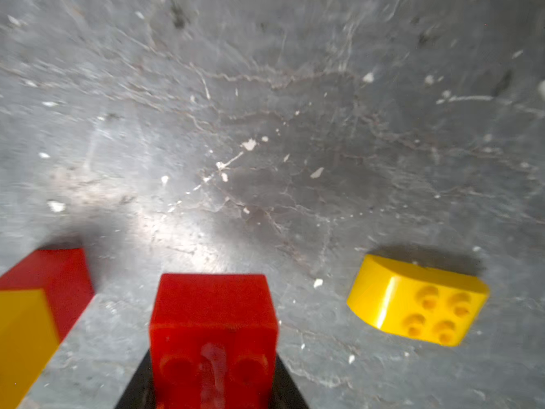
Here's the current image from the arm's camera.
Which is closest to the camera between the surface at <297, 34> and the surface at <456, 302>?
The surface at <297, 34>
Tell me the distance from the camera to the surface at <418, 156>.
Approx. 15.2 centimetres
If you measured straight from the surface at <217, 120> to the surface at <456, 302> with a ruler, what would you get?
Approx. 14.5 centimetres
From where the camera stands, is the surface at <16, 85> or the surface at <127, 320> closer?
The surface at <16, 85>
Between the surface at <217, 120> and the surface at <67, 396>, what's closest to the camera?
The surface at <217, 120>
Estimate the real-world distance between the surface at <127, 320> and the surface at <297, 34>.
Approx. 17.7 centimetres
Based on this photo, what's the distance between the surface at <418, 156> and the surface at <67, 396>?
Approx. 27.0 centimetres
